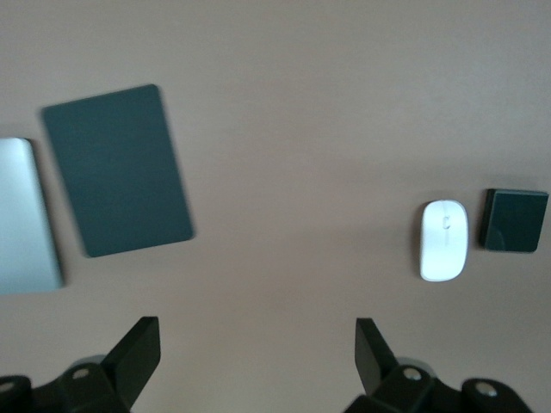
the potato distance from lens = not in frame
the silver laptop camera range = 17.4 inches
